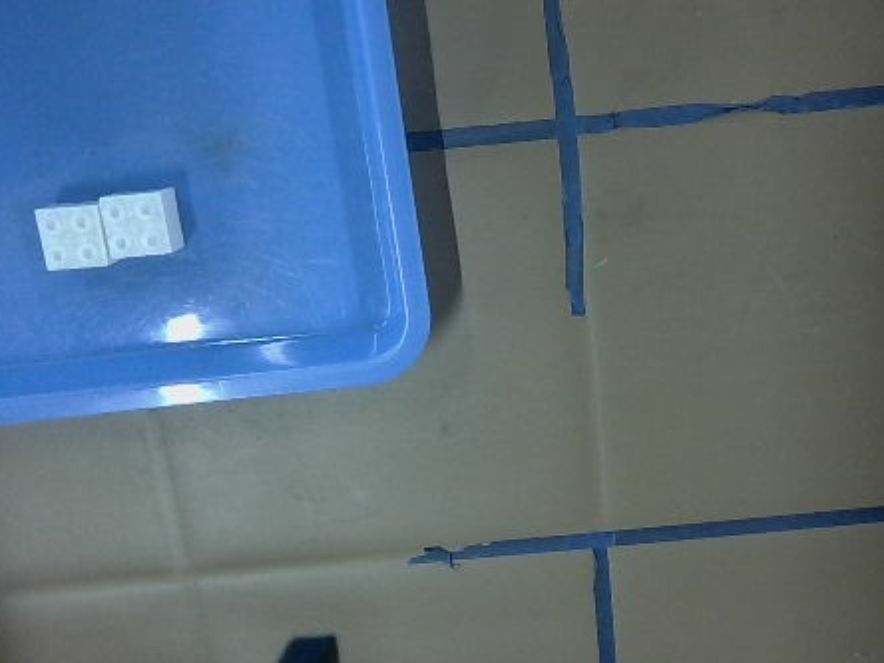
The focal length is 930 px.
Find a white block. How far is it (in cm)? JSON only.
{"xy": [142, 220], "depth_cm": 46.8}
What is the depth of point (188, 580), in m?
0.539
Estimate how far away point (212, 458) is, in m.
0.521
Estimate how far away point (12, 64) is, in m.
0.465
